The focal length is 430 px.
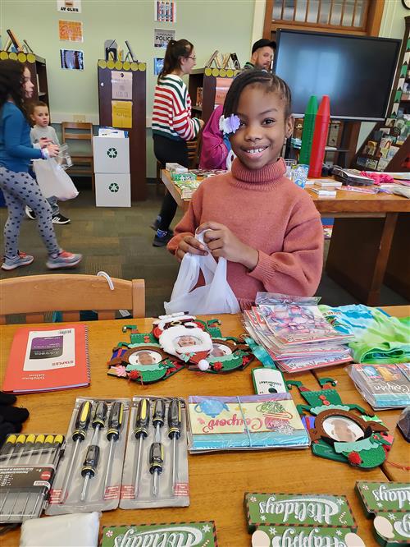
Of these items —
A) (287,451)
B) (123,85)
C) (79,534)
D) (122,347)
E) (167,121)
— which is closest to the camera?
(79,534)

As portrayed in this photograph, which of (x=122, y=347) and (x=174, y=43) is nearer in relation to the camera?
(x=122, y=347)

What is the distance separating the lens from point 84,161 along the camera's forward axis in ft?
16.8

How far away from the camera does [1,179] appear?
2.69m

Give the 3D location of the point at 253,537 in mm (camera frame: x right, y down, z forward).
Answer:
(59, 318, 514)

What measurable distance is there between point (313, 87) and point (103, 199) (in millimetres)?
2562

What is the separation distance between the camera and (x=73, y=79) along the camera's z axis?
4.87 meters

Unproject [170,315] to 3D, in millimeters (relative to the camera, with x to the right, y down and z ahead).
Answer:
(-82, 102, 1024)

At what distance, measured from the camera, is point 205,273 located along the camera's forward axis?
3.84 feet

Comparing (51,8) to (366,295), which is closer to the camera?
(366,295)

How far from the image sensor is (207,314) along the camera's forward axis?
1.14 metres

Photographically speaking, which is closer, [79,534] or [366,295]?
[79,534]

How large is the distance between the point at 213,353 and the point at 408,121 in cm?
369

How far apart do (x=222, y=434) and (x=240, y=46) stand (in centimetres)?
526

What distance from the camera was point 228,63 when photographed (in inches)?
184

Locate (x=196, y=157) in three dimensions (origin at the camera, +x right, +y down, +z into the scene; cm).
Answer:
(-10, -137, 503)

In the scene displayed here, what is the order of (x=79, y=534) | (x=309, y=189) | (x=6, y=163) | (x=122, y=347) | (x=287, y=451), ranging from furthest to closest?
(x=6, y=163) > (x=309, y=189) > (x=122, y=347) > (x=287, y=451) > (x=79, y=534)

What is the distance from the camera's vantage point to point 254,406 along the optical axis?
731 mm

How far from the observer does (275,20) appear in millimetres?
4926

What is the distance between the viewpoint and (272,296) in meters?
1.07

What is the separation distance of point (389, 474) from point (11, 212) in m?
2.79

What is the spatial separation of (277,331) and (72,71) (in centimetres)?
489

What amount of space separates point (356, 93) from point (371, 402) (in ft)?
9.10
